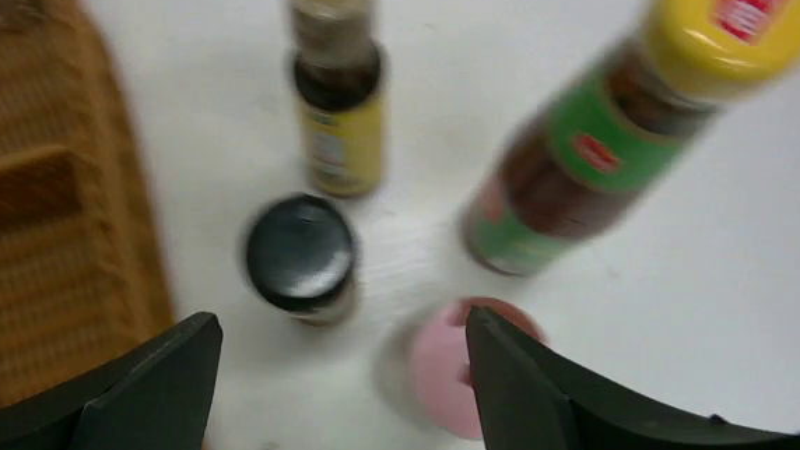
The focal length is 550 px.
Q1. Along the approach direction, how far must the gripper still advance to reach the wicker tray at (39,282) in mm? Digits only.
A1. 90

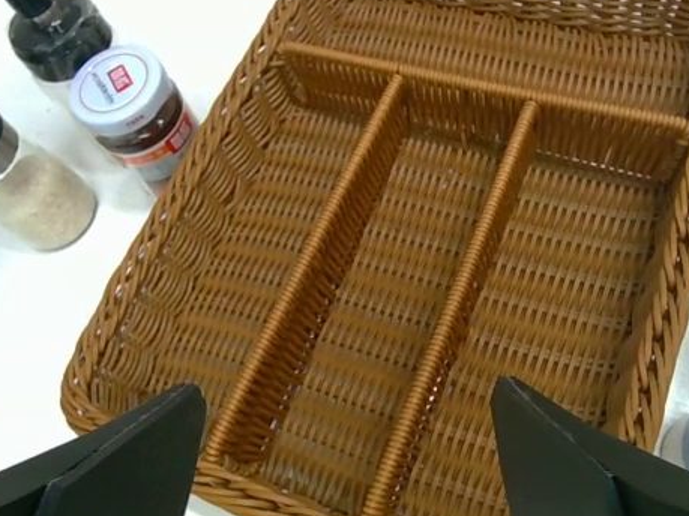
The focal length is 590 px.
Q2. Along the approach direction, how far must the gripper still advance to reach the wicker tray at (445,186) in mm? Digits only.
A2. 230

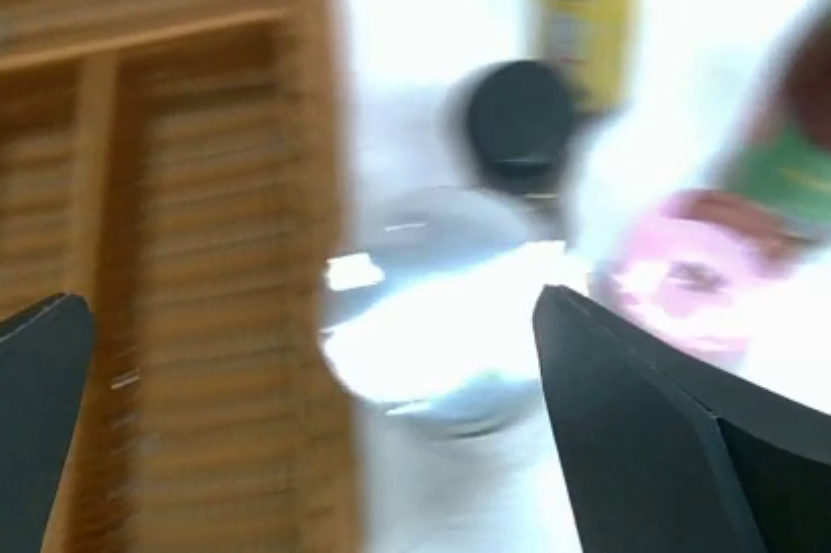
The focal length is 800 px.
Q3. Along the approach direction, how far must the gripper still advance to reach the wicker tray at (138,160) in mm? Digits only.
A3. 174

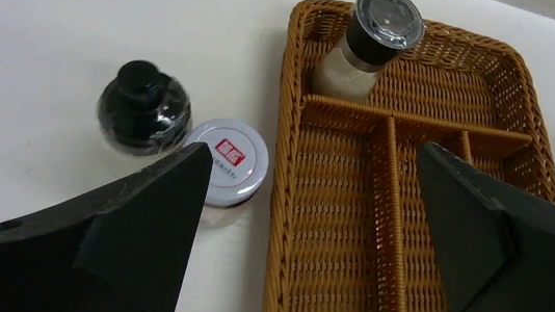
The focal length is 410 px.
Q4. Along the approach direction, how far must the gripper still advance to reach the red label in mm? Digits only.
A4. 78

